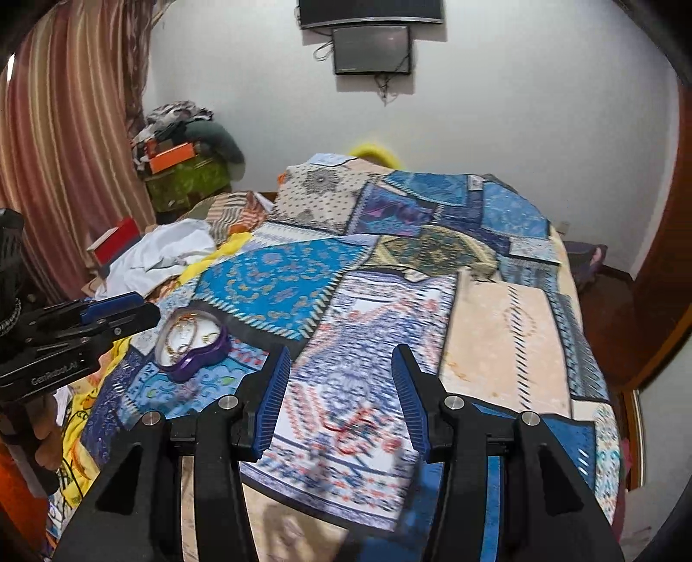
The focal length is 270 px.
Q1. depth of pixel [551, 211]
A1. The camera is separated from pixel [551, 211] by 116.5 centimeters.

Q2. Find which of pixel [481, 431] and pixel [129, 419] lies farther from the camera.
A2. Given pixel [481, 431] and pixel [129, 419], the farther one from the lens is pixel [129, 419].

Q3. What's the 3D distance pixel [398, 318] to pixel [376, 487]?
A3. The vector from pixel [398, 318] to pixel [376, 487] has a length of 17.3 centimeters.

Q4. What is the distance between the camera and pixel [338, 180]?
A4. Pixel [338, 180] has a depth from the camera of 66.2 centimeters.

